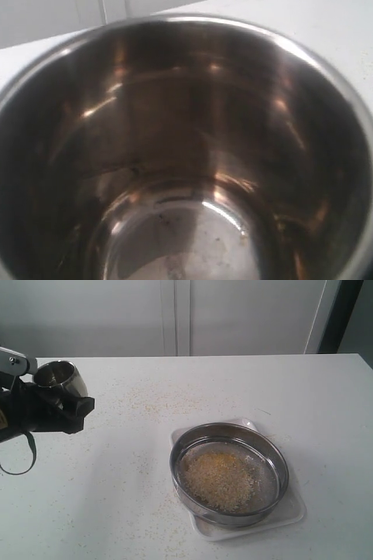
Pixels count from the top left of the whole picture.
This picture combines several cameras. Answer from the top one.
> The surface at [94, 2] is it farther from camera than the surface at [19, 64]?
Yes
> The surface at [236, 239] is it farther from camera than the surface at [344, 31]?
No
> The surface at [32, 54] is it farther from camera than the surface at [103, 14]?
No
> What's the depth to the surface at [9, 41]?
78.6 centimetres
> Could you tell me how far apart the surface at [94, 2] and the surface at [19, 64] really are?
45.5 centimetres
